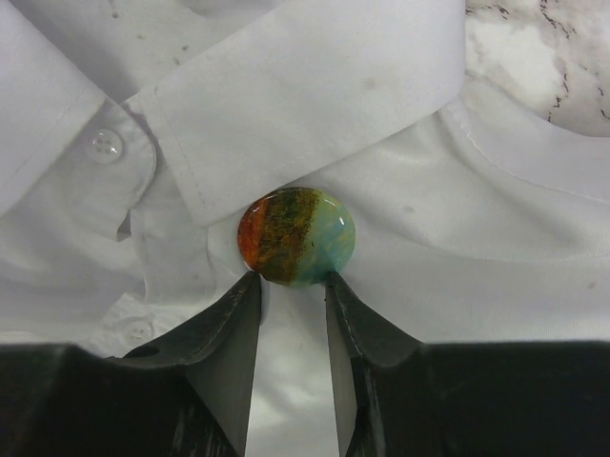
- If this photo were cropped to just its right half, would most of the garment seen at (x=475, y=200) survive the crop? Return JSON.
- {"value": "yes"}
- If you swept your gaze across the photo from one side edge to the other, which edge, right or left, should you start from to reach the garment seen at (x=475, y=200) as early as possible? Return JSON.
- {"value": "right"}
